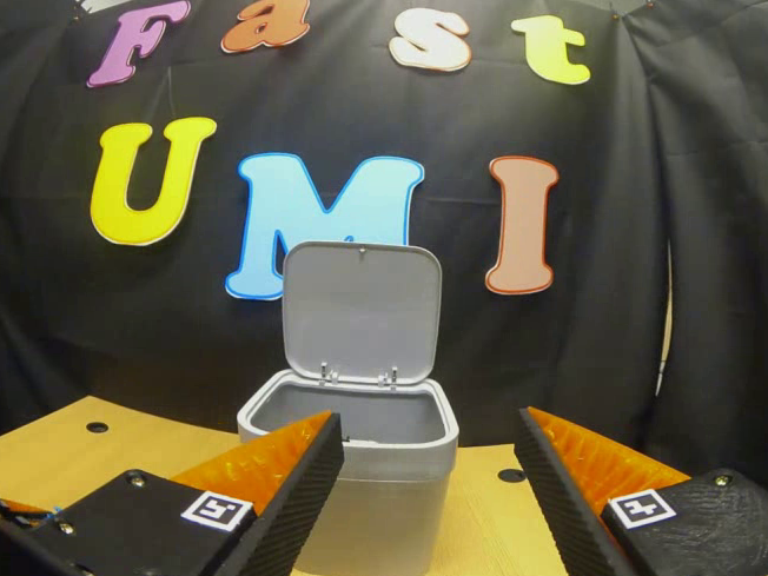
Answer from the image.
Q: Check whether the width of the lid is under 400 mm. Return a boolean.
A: true
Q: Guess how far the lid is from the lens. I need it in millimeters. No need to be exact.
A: 460
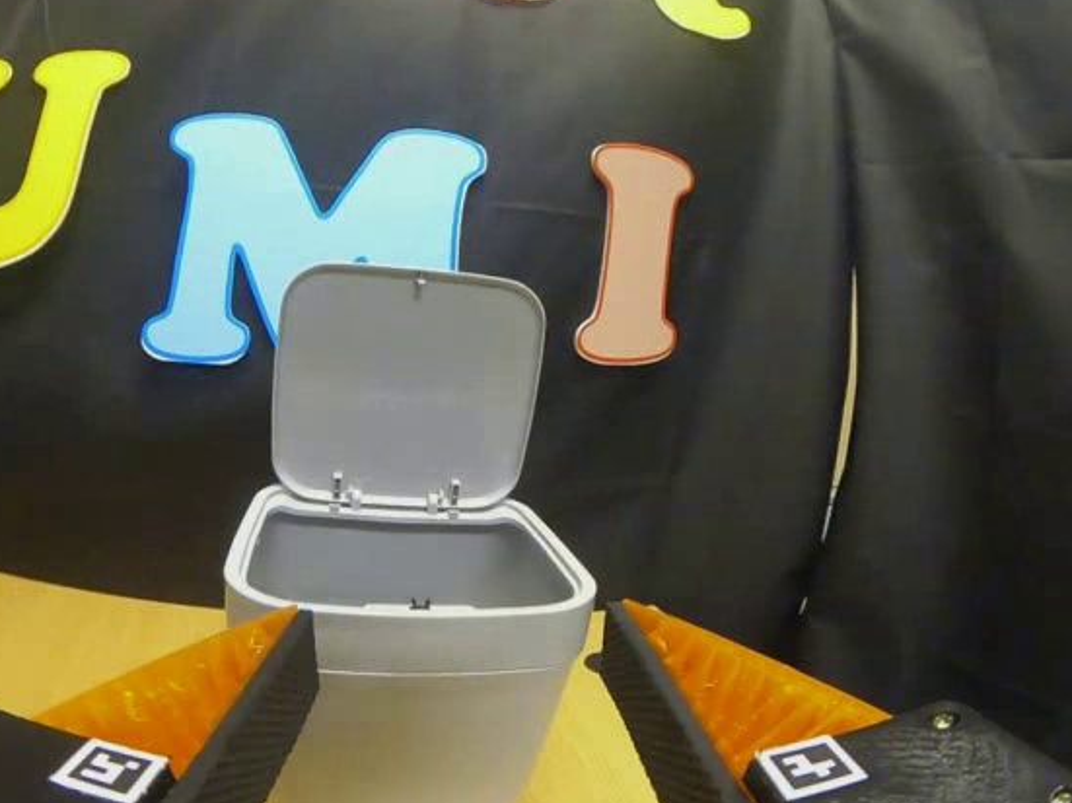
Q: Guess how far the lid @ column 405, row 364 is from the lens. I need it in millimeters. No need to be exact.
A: 462
